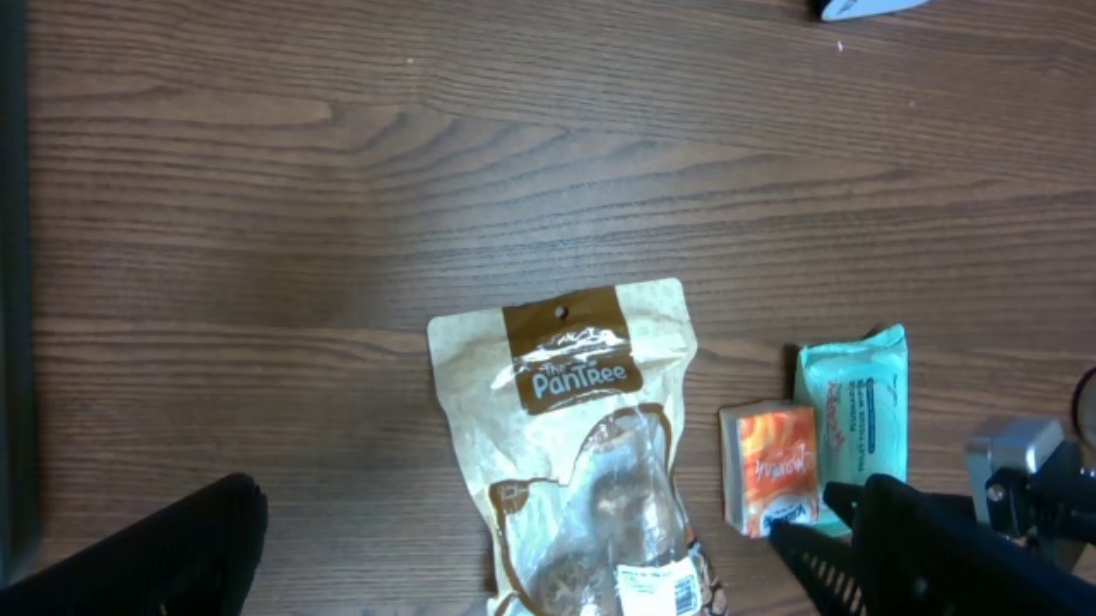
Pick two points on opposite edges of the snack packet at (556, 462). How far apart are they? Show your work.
Real size ≈ 12.7 cm
Edges: (463, 474), (675, 448)
Size in the image = √((675 − 463)² + (474 − 448)²) = 214 px
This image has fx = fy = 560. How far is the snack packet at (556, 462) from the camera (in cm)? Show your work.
Depth = focal length × real size ÷ size in the image = 560 × 12.7 ÷ 214 = 33.2 cm
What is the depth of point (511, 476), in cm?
31.5
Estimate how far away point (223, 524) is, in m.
0.083
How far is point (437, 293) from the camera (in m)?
0.315
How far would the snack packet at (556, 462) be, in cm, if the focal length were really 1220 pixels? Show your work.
Depth = focal length × real size ÷ size in the image = 1220 × 12.7 ÷ 214 = 72.4 cm
